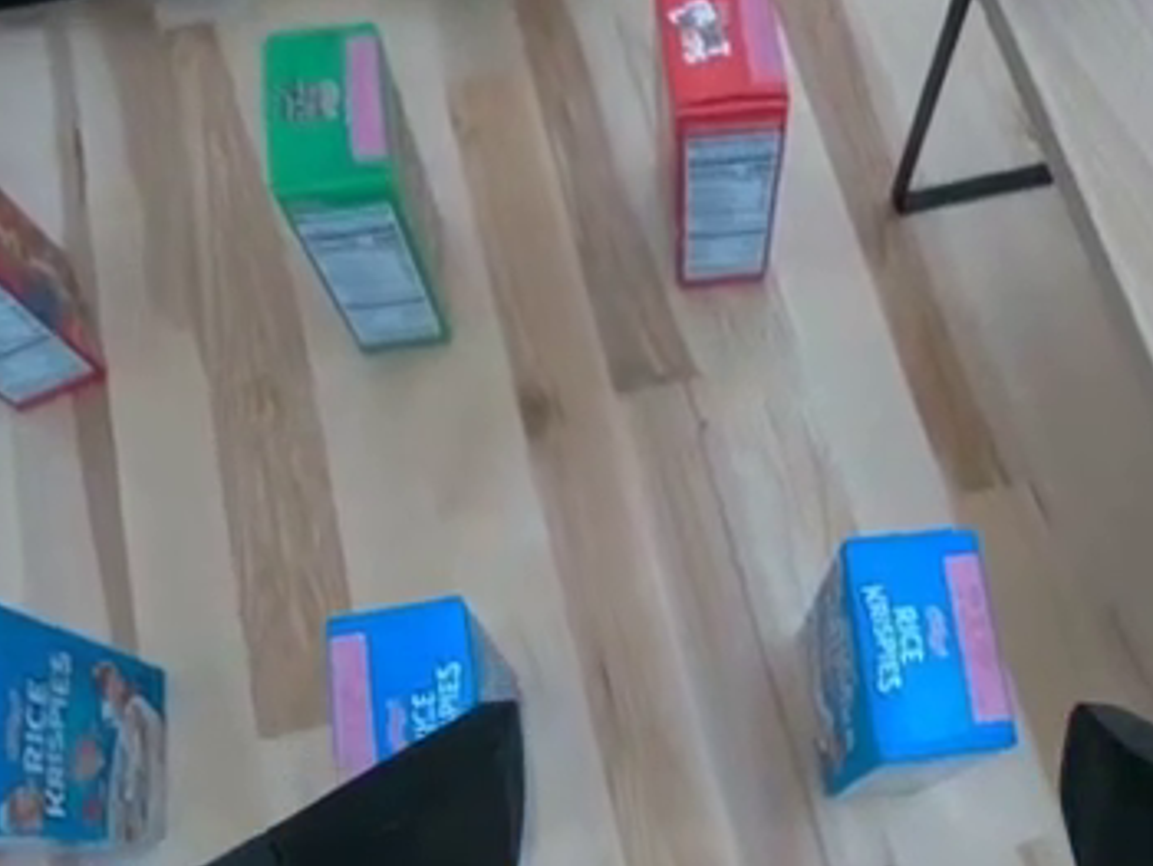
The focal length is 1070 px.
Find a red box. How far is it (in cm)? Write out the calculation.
Location: (723, 51)
Edges: (671, 128), (786, 120)
Size in pixels = √((786 - 671)² + (128 - 120)²) = 115 px
Physical size ≈ 4.3 cm
Depth = focal length · physical size / size in pixels = 1070 · 4.3 / 115 = 40.0 cm
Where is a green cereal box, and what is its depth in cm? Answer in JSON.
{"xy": [347, 179], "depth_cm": 37.8}
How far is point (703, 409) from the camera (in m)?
0.487
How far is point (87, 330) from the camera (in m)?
0.479
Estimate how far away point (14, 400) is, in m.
0.468
